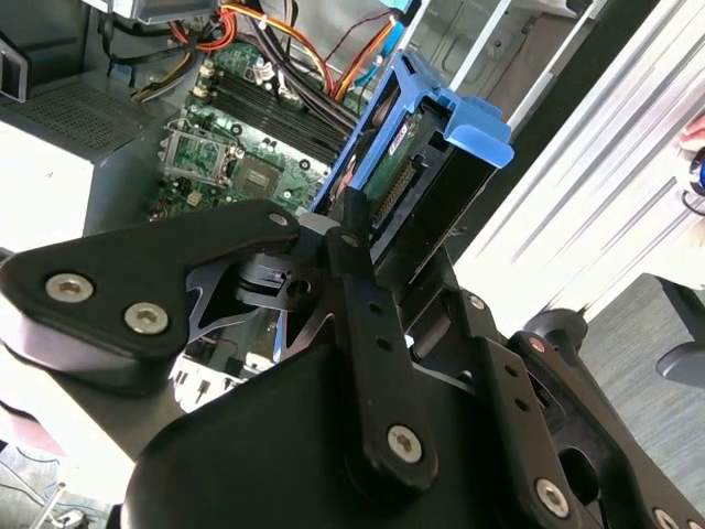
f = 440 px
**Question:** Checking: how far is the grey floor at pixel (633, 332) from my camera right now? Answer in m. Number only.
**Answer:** 1.618

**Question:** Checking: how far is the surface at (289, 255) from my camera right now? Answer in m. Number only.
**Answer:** 0.107

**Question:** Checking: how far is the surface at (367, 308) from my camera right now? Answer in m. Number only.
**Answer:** 0.089

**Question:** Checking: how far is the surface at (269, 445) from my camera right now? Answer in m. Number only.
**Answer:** 0.062

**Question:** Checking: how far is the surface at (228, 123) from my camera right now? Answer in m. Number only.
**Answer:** 0.427

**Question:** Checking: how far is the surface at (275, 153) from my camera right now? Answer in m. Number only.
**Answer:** 0.439

